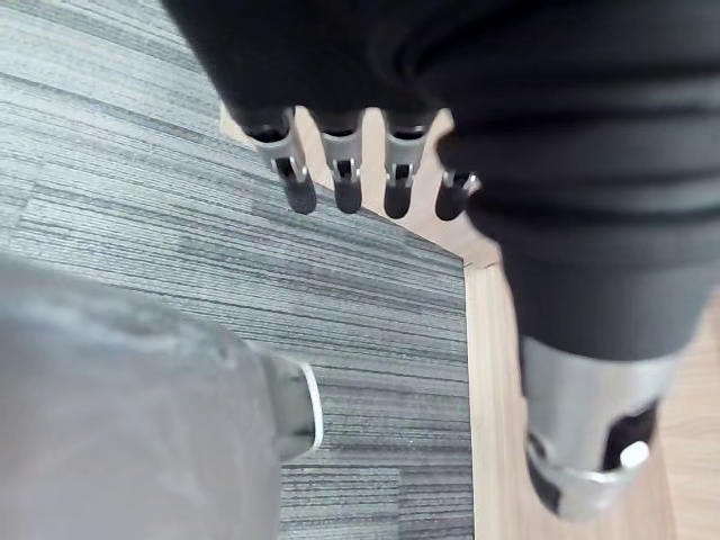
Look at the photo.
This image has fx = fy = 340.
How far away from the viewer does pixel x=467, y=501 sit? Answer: Its depth is about 47.1cm.
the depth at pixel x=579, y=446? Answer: Approximately 5.6cm.
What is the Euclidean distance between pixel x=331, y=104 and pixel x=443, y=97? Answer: Roughly 2.9cm in a straight line.
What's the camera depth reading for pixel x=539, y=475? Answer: Maybe 6.5cm.
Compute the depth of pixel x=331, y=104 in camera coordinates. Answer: It's 7.0cm away.
